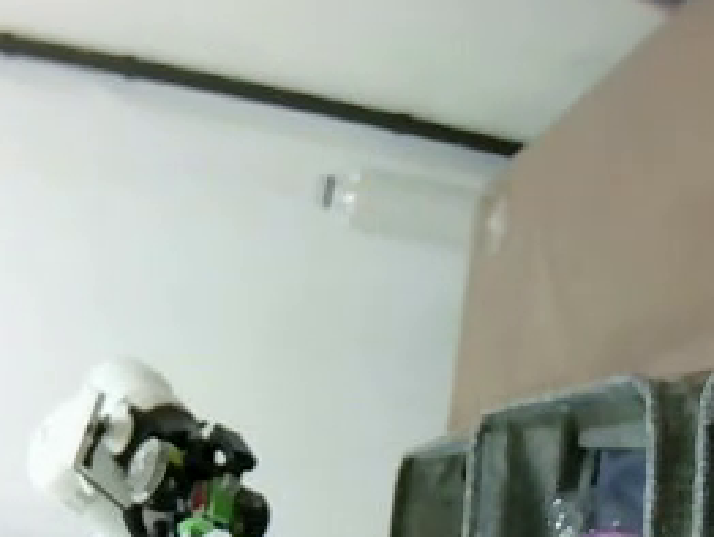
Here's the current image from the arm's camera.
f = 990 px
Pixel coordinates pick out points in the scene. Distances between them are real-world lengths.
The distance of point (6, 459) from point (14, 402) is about 0.09 m.
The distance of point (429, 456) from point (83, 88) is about 0.99 m.
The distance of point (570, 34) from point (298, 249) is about 0.58 m.
